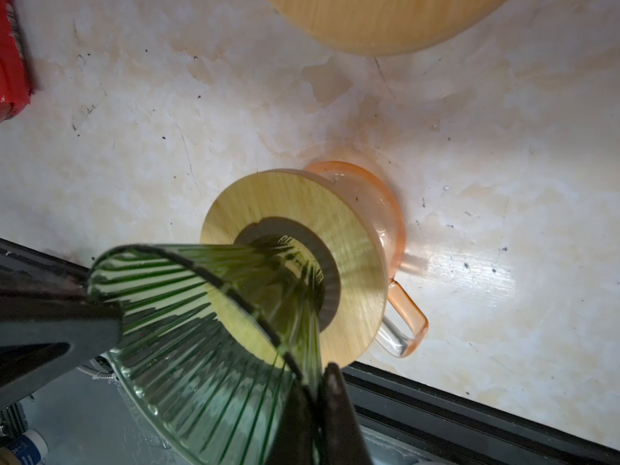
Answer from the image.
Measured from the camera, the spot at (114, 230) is 34.0 centimeters away.
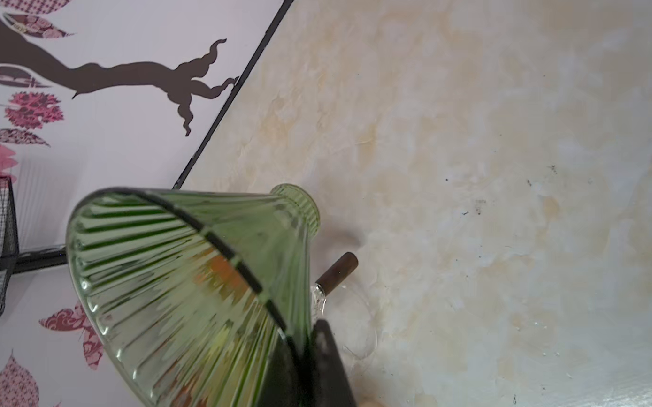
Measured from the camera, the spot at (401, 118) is 39.8 centimeters away.
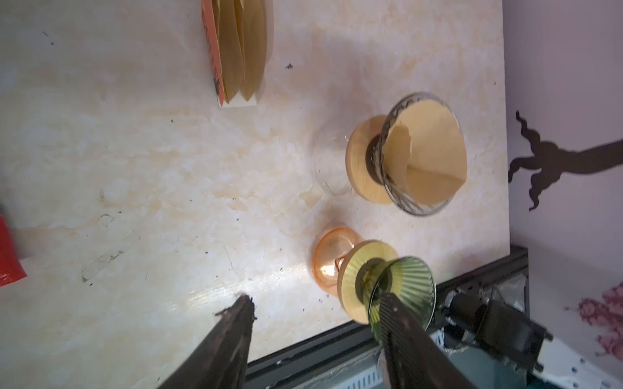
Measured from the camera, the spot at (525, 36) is 55.7 centimeters away.
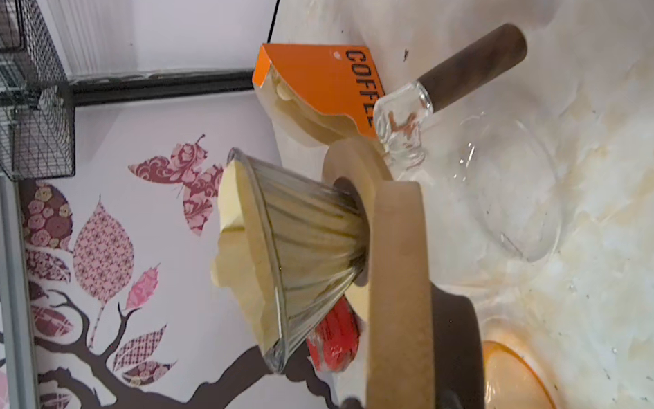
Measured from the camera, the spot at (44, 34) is 74.8 centimeters away.
